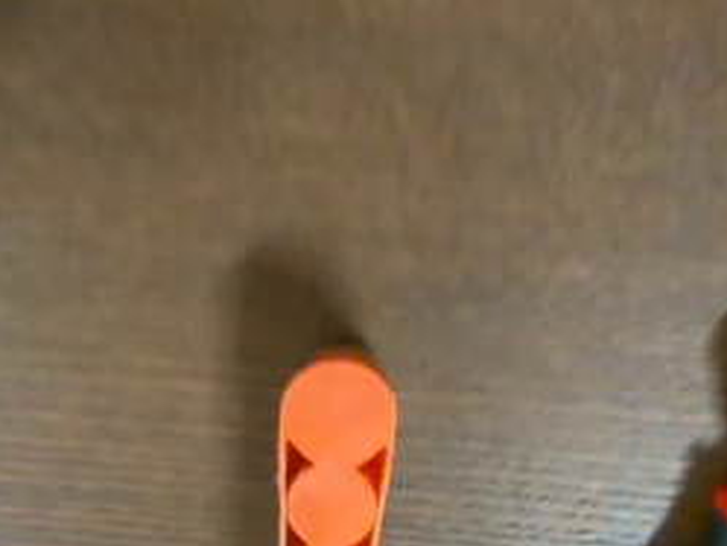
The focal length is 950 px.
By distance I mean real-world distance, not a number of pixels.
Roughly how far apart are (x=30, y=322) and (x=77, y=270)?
1.4cm

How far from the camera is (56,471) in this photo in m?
0.179

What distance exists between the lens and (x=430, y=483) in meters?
0.179

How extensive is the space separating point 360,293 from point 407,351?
0.046 feet

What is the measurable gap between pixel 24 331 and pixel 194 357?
0.032 metres

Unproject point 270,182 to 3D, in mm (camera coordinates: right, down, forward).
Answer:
(-17, -16, 172)

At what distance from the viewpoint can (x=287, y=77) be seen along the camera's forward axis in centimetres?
17.0

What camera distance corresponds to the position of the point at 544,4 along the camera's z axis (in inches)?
6.64

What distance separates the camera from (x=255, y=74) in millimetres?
170

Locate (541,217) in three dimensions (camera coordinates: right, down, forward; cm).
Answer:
(3.2, -1.0, 17.3)

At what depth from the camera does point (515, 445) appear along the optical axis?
0.583 ft

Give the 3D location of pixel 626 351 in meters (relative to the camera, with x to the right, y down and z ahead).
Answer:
(0.049, 0.015, 0.175)

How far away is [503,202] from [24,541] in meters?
0.112

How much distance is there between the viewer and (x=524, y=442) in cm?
17.8

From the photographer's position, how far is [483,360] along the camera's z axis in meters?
0.175

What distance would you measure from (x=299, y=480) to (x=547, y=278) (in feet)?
0.191

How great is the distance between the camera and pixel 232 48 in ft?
0.555

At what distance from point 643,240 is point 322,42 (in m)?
0.067
